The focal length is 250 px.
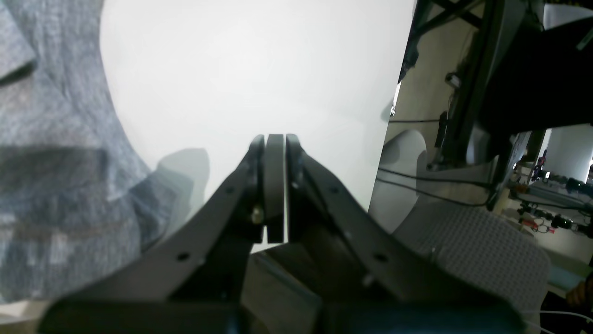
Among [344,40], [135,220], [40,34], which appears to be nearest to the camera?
[40,34]

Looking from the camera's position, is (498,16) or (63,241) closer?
(63,241)

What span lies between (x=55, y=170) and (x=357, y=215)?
166 mm

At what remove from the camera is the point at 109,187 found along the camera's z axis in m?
0.16

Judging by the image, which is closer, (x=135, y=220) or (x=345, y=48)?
(x=135, y=220)

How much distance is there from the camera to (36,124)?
12.9cm

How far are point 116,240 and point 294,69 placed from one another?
189mm

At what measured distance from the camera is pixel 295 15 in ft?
0.69

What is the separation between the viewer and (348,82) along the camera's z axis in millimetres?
279

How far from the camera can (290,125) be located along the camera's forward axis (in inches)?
9.51

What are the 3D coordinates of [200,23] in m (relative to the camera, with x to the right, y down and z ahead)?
(-0.063, -0.094, 0.166)

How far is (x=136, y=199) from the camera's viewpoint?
17.1cm

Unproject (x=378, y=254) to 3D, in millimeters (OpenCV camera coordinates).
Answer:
(20, 21, 61)

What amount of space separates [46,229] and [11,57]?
0.09 m

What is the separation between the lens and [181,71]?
167 mm

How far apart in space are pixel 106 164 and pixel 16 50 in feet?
0.22

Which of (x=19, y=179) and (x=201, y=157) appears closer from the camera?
(x=19, y=179)

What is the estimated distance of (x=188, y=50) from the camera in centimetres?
16.6

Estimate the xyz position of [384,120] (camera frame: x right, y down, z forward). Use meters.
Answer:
(0.121, -0.065, 0.350)

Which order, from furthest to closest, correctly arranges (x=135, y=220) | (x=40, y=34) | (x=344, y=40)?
(x=344, y=40)
(x=135, y=220)
(x=40, y=34)

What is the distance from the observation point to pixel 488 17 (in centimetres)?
33.6

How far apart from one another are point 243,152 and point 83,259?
0.13 metres

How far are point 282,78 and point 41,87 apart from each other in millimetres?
155
